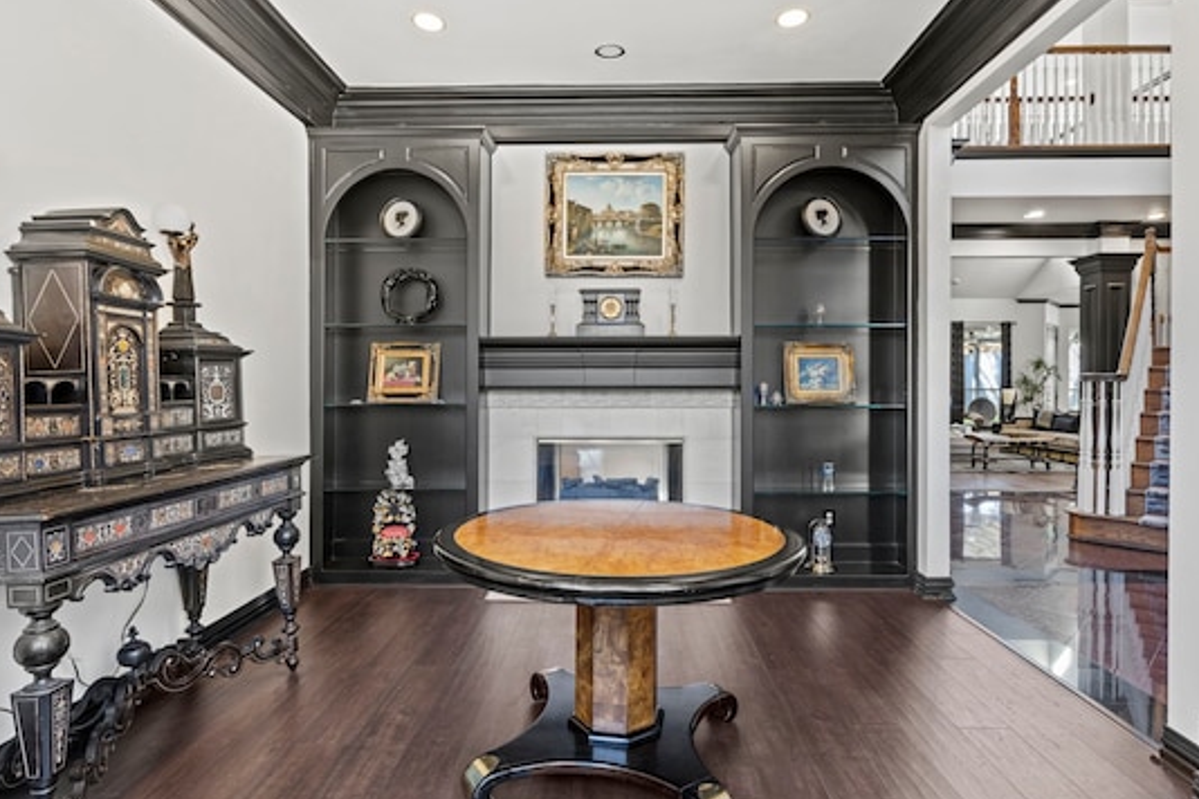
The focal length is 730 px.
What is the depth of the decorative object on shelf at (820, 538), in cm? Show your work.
Opposite edges: (822, 511), (821, 576)
True size ≈ 37.2 cm
Apparent size = √((822 - 821)² + (576 - 511)²) = 65 px
Distance from the camera = focal length · true size / apparent size = 730 · 37.2 / 65 = 417.8 cm
